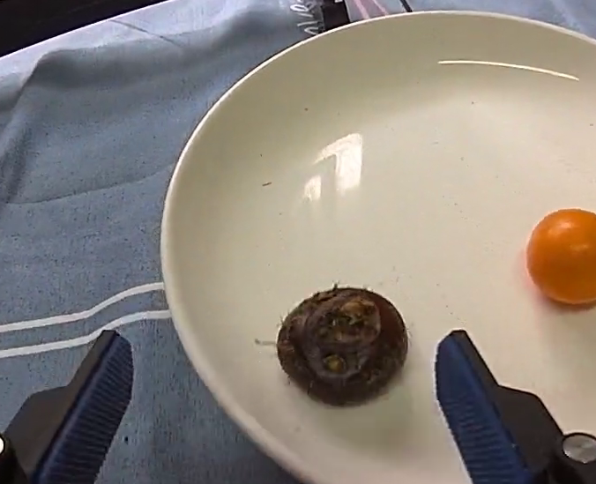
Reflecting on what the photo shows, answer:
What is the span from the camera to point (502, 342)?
187 mm

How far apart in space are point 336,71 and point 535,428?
0.219 meters

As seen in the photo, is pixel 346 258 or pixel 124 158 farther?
pixel 124 158

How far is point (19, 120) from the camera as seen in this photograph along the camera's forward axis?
304 millimetres

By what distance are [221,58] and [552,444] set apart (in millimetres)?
308

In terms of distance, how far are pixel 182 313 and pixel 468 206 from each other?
129 mm

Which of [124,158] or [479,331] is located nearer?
[479,331]

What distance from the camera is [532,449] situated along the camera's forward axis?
7.7cm

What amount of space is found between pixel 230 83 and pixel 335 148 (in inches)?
3.77

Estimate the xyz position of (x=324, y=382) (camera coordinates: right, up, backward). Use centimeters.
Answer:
(0.8, -4.4, -16.6)

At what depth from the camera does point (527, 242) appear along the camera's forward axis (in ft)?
0.695

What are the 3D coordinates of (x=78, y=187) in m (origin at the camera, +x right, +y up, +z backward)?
(-0.117, 0.028, -0.272)

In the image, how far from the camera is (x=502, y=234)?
0.216 m

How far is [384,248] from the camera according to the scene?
219mm

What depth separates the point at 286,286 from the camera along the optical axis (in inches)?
8.33

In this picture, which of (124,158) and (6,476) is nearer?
(6,476)

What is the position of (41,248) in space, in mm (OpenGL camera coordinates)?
(-127, -5, -249)

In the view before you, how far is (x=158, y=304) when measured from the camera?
21.3 centimetres

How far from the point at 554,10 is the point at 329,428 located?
31.8 cm

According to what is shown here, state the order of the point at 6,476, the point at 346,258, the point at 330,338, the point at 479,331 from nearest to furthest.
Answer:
1. the point at 6,476
2. the point at 330,338
3. the point at 479,331
4. the point at 346,258

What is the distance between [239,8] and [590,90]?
0.815 feet

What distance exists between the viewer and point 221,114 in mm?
237

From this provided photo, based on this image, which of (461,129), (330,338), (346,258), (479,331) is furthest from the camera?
(461,129)
